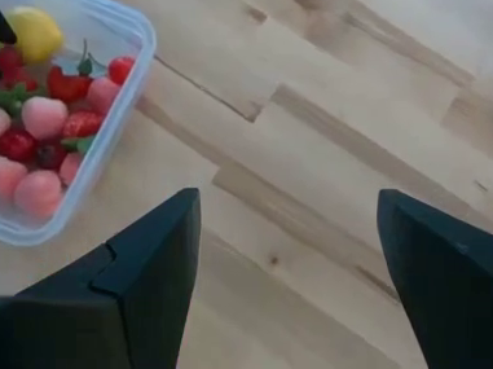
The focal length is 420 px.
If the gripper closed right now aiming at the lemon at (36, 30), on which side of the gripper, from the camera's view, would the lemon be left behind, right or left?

left

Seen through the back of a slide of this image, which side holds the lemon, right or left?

right

